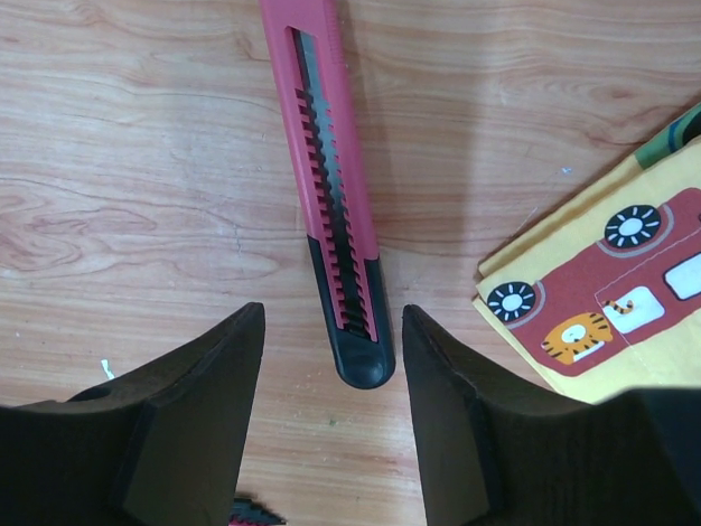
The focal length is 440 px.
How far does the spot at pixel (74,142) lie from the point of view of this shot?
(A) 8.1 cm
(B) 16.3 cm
B
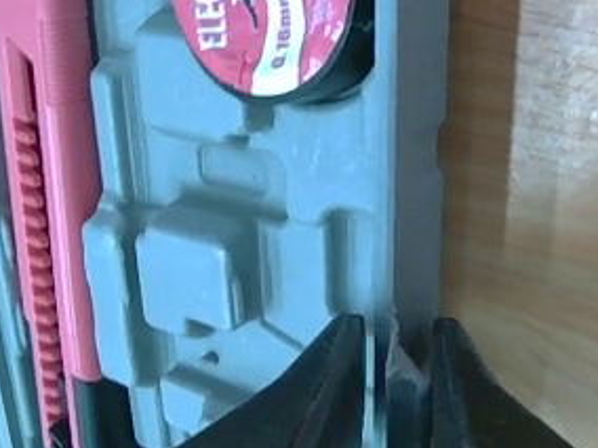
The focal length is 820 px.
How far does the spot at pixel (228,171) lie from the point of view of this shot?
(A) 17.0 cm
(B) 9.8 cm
A
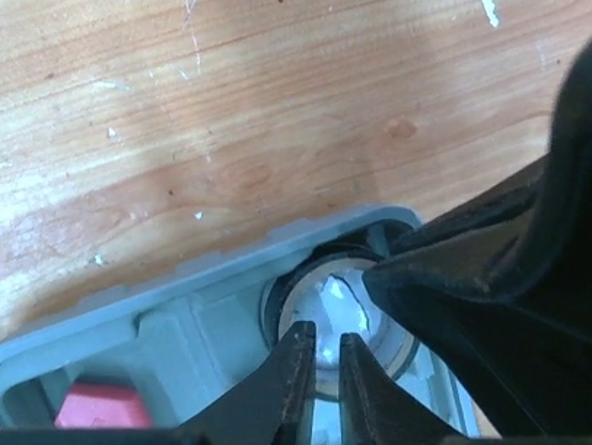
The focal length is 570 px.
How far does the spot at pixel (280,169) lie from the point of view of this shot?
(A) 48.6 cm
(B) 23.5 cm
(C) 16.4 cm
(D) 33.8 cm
C
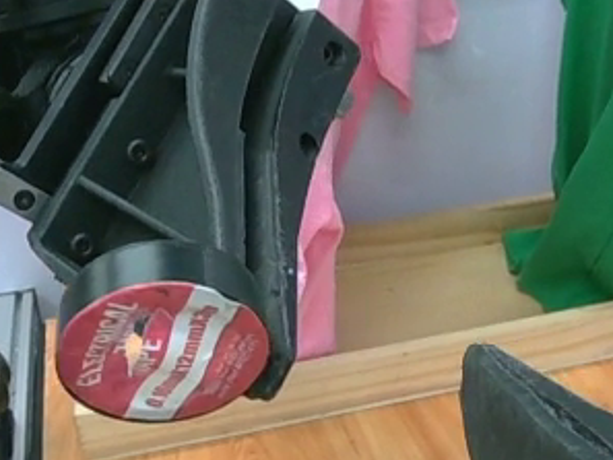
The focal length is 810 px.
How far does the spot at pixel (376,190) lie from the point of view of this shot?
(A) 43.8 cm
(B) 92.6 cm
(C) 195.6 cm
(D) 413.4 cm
B
